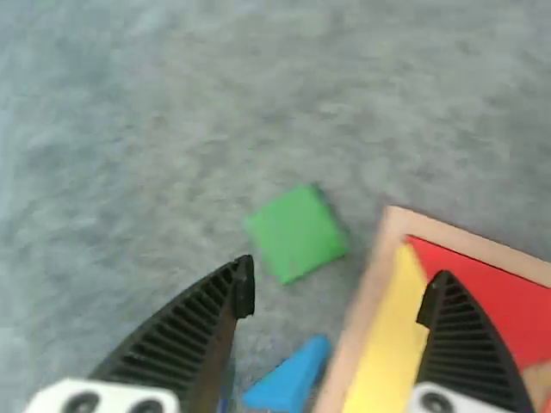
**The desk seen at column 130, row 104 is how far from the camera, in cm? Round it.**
Somewhere near 22 centimeters.

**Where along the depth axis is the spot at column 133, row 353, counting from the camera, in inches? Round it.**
It's 3 inches away.

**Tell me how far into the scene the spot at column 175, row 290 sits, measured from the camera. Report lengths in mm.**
Approximately 206 millimeters.

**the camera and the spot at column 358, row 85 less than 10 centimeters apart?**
No

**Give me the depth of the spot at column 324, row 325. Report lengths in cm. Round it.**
Close to 20 centimeters.

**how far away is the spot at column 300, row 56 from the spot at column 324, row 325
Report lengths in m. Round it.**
Around 0.14 meters.

